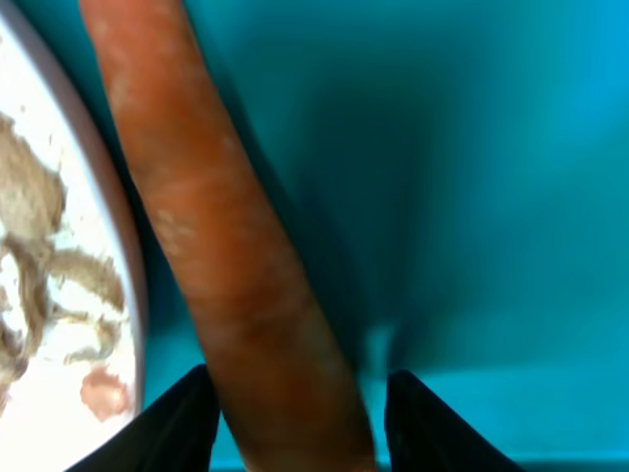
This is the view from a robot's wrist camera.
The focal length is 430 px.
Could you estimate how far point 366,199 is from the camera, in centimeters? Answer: Approximately 8.6 cm.
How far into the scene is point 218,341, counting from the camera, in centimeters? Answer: The camera is 7.9 cm from point 218,341.
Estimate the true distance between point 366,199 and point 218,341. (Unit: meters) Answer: Roughly 0.040 m.
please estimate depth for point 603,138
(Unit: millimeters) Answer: 78 mm from the camera.
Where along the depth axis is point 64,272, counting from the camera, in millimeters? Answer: It's 87 mm away.
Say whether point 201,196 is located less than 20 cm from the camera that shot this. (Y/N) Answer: Y
